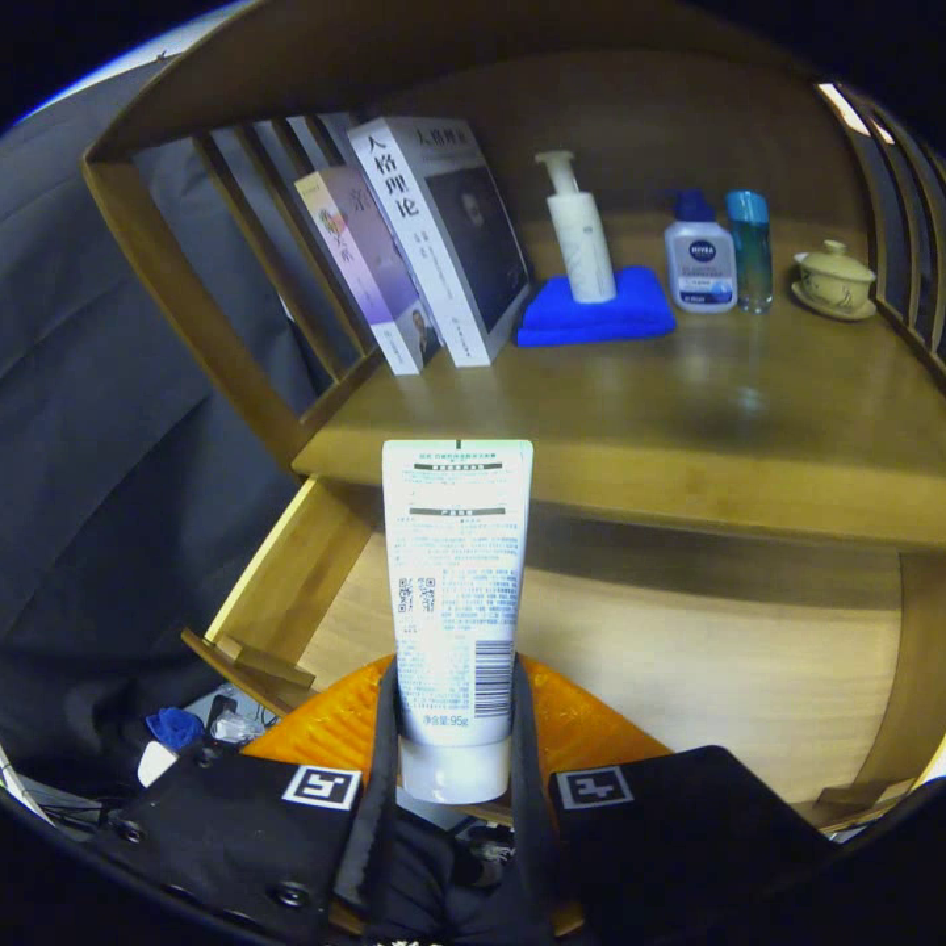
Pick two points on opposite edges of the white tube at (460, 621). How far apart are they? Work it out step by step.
Actual size ≈ 3.3 cm
Edges: (393, 621), (517, 621)
Size in pixels = 517 - 393 = 124 px
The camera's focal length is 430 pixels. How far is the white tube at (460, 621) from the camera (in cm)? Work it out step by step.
Distance from the camera = focal length · actual size / size in pixels = 430 · 3.3 / 124 = 11.4 cm
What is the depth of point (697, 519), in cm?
19.6
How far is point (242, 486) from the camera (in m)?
0.84
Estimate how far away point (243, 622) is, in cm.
29.6
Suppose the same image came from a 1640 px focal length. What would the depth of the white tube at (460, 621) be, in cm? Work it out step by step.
Distance from the camera = focal length · actual size / size in pixels = 1640 · 3.3 / 124 = 43.6 cm
